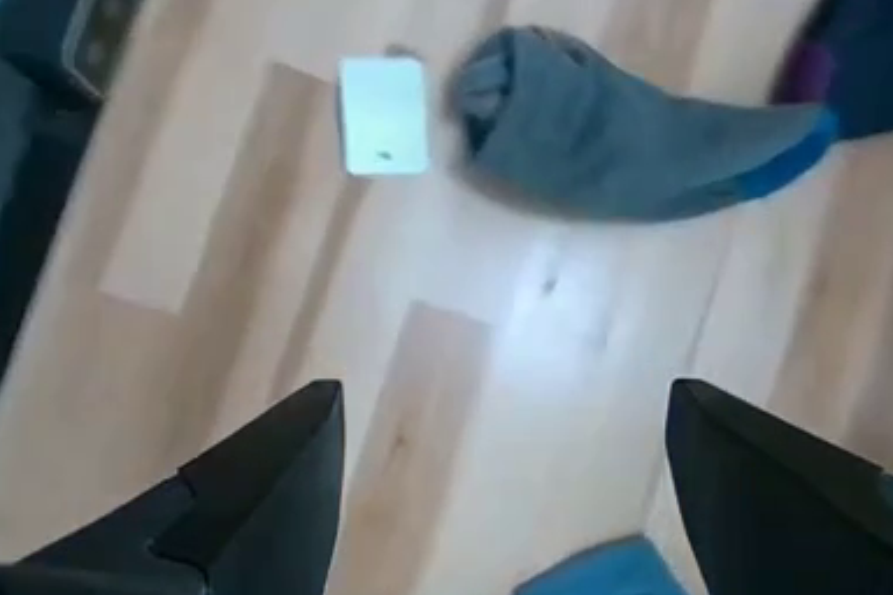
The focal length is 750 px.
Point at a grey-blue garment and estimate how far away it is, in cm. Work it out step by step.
Location: (619, 152)
Edge pixels: (451, 90), (784, 185)
Span in pixels = sqrt((784 - 451)**2 + (185 - 90)**2) = 346 px
Physical span ~ 15.8 cm
Distance = focal length * physical span / span in pixels = 750 * 15.8 / 346 = 34.2 cm
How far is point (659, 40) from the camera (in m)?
0.34
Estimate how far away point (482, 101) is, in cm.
31.1
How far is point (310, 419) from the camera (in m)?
0.09
